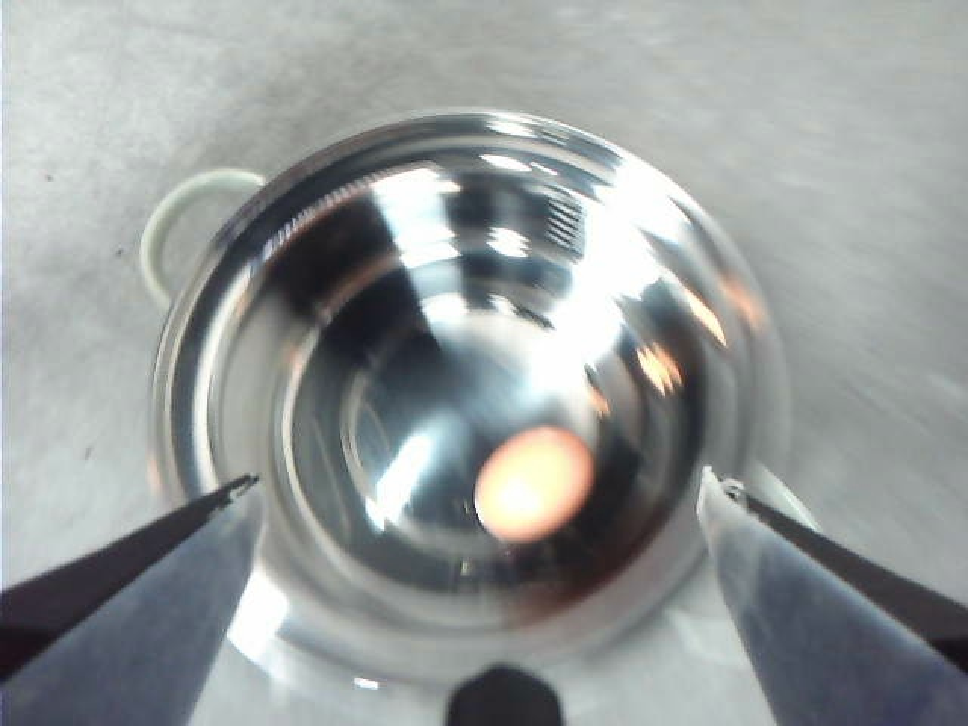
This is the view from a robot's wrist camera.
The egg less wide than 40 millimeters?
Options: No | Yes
No
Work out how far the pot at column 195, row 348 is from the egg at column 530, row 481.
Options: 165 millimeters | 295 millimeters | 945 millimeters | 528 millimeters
165 millimeters
